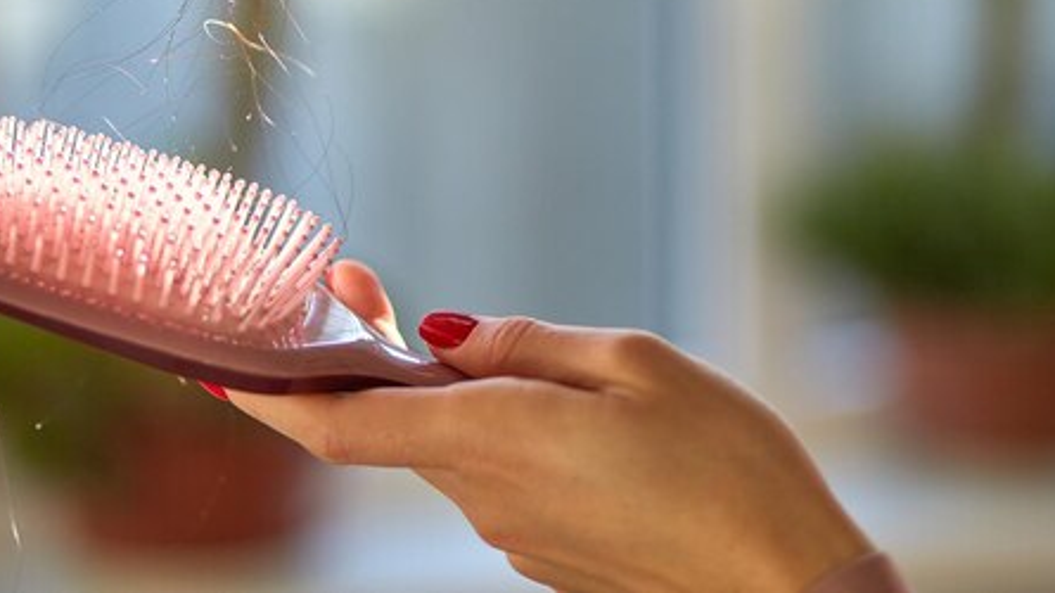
- I want to know how far the pink hairbrush at column 133, row 259 is from the camera. A rough figure will do.
- about 0.8 metres
- How far from the camera would you say the brush handle is? A rough figure will do.
- about 0.9 metres
- Straight-line distance, the potted plant at column 994, row 288 to the brush handle at column 368, row 349? A rough figure will do.
- about 1.2 metres
- From the camera, how far is the terracotta pot at column 1013, row 378? A rough figure will do.
- about 2.0 metres
- Please determine how far apart the terracotta pot at column 1013, row 378 and the pink hairbrush at column 133, row 259 are. A rough figure will do.
- about 1.3 metres
